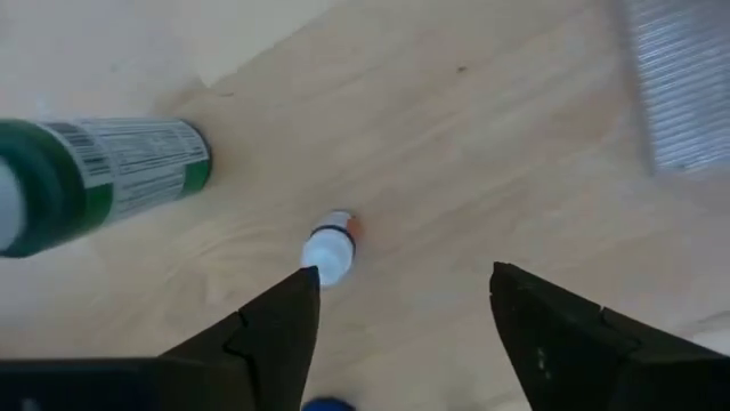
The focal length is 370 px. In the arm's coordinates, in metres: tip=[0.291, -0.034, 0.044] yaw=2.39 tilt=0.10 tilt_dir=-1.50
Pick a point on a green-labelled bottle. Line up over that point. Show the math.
Green-labelled bottle: pixel (89, 170)
Where the gripper would land: (400, 218)
Error right in the image ≈ -0.086 m
Error up in the image ≈ 0.032 m
Image right, in the arm's axes = (cos(yaw), sin(yaw)) = (cos(2.39), sin(2.39)) = (-0.731, 0.683)
Image up, in the arm's axes = (-sin(yaw), cos(yaw)) = (-0.683, -0.731)
Move = error right × image right + error up × image up = -0.086 × (-0.731, 0.683) + 0.032 × (-0.683, -0.731) = (0.041, -0.082) m
New position = tip + move = (0.291, -0.034) + (0.041, -0.082) = (0.332, -0.116) m
Distance to move = √(0.041² + (-0.082)²) = 0.092 m
Lined up to begin with (within 0.02 m)? 0.092 ≥ 0.02, so no
